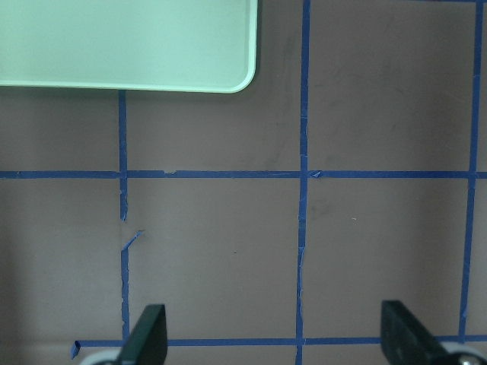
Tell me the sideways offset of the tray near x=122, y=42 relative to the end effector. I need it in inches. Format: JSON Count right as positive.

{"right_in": -6.8}

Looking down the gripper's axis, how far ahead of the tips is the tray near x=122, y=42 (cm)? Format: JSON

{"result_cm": 32.0}

